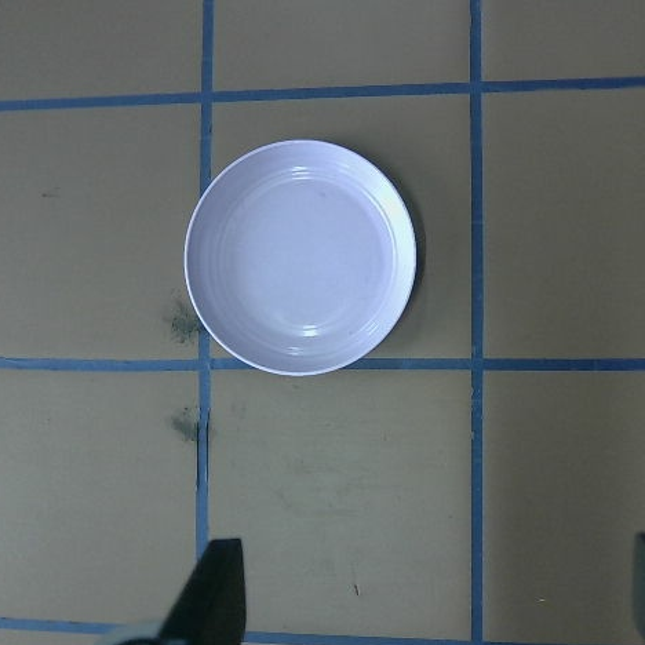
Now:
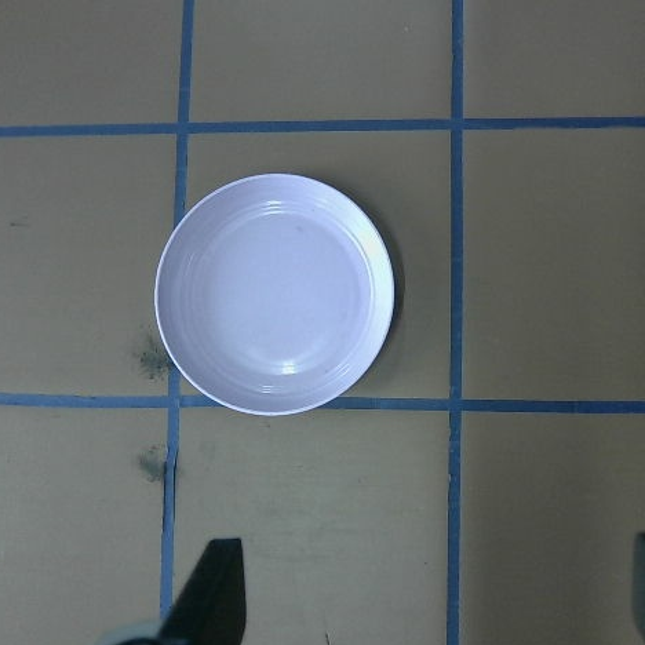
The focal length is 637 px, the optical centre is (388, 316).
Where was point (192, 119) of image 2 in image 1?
[215, 87]
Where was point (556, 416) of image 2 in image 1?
[576, 374]
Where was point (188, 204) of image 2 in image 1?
[213, 172]
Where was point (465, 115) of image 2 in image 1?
[483, 78]
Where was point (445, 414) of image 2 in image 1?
[467, 373]
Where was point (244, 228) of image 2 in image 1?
[269, 194]
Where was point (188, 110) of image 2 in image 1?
[211, 79]
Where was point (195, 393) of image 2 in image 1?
[225, 356]
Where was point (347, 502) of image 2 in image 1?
[374, 459]
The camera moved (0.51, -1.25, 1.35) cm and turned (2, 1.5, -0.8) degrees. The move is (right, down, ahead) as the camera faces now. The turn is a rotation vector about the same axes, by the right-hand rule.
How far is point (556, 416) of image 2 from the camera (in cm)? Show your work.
In image 1: (576, 374)
Lens distortion: small
Corrected for the turn = (576, 374) rotated by (-2, -1.5, 0.8) degrees = (558, 398)
Disparity in y = 398 - 416 = -18 px
Pixels from centre = 398 - 316 = 82 px
Depth = (focal length · move down - pixels from centre · move ahead) / disparity = (637 · (-1.25) - 82 · 1.35) / (-18) = (-796.25 - 110.7) / (-18) = -906.95 / (-18) = 50.4 cm
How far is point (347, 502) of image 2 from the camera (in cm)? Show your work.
In image 1: (374, 459)
Lens distortion: small
Corrected for the turn = (374, 459) rotated by (-2, -1.5, 0.8) degrees = (355, 482)
Disparity in y = 482 - 502 = -20 px
Pixels from centre = 482 - 316 = 166 px
Depth = (focal length · move down - pixels from centre · move ahead) / disparity = (637 · (-1.25) - 166 · 1.35) / (-20) = (-796.25 - 224.1) / (-20) = -1020.35 / (-20) = 51.0 cm
